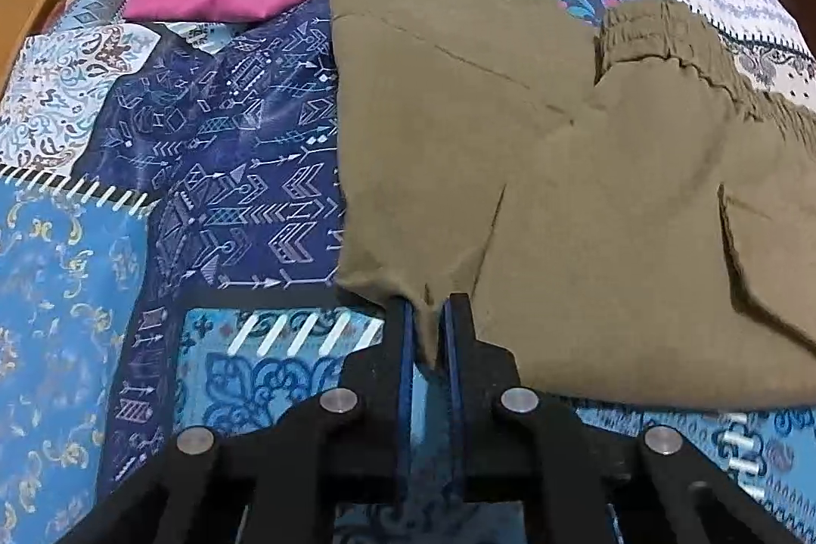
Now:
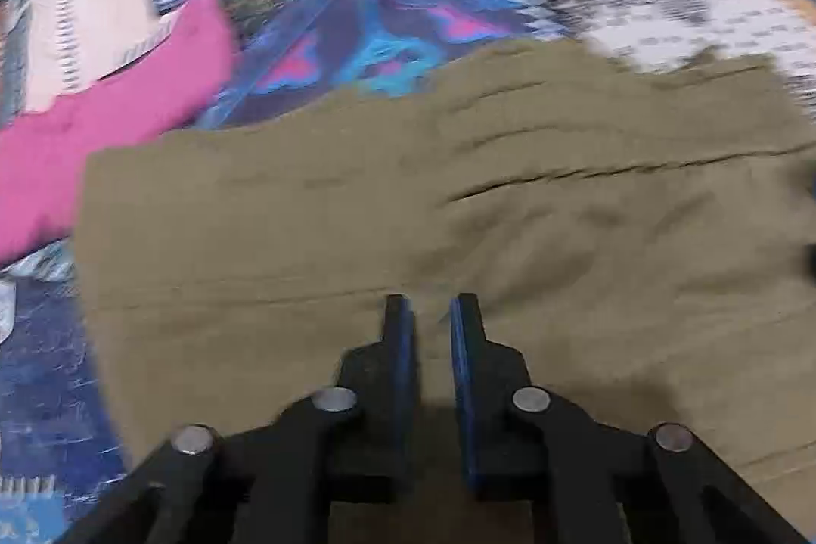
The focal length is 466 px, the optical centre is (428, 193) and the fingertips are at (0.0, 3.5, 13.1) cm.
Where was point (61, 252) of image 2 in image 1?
[215, 32]
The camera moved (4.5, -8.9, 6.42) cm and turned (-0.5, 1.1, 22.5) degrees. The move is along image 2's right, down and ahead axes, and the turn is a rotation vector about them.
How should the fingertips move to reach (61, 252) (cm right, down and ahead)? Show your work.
Match in image 1: (215, 32)
Lens distortion: too large to triangulate
Depth ≈ 23.2 cm
Right of the camera ≈ -23.9 cm
Down from the camera ≈ 3.8 cm
From the fingertips = (right, down, depth) - fingertips = (-23.9, 3.8, 23.2) - (0.0, 3.5, 13.1) = (-23.9, 0.3, 10.1) cm
Between the fingers? no
